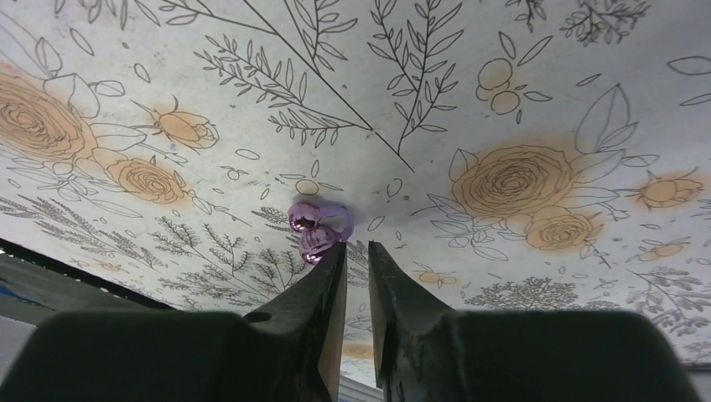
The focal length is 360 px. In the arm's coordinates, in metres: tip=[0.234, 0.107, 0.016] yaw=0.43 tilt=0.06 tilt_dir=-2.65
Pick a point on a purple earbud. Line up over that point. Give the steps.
Purple earbud: at (319, 236)
Where the gripper would land: (359, 223)
Offset right in the image ≈ -0.016 m
Offset up in the image ≈ 0.001 m
Image right, in the arm's axes = (cos(yaw), sin(yaw)) = (cos(0.43), sin(0.43)) = (0.909, 0.417)
Image up, in the arm's axes = (-sin(yaw), cos(yaw)) = (-0.417, 0.909)
Move = offset right * image right + offset up * image up = -0.016 * (0.909, 0.417) + 0.001 * (-0.417, 0.909) = (-0.015, -0.006) m
Target = tip + move = (0.234, 0.107) + (-0.015, -0.006) = (0.219, 0.101) m
Length of the move = sqrt((-0.015)^2 + (-0.006)^2) = 0.016 m
Lined up to begin with (within 0.02 m)? 0.016 < 0.02, so yes
